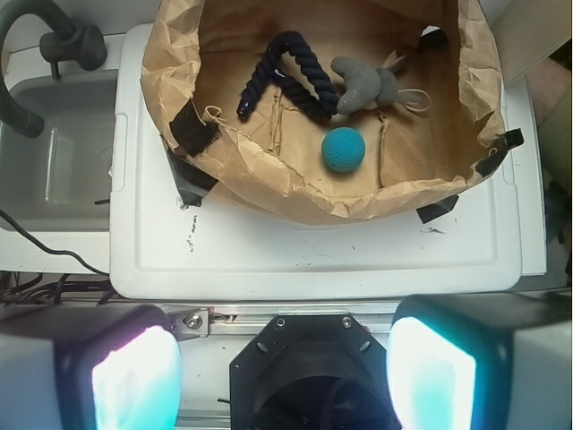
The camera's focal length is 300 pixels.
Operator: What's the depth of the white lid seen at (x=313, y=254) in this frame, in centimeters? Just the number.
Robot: 28.7
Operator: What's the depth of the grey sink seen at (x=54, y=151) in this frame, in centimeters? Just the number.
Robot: 31.3
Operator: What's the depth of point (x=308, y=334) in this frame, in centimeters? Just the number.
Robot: 26.5
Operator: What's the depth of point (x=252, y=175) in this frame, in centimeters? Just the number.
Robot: 17.5
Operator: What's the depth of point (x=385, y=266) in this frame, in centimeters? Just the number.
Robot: 28.4
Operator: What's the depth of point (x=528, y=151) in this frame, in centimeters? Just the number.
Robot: 29.2
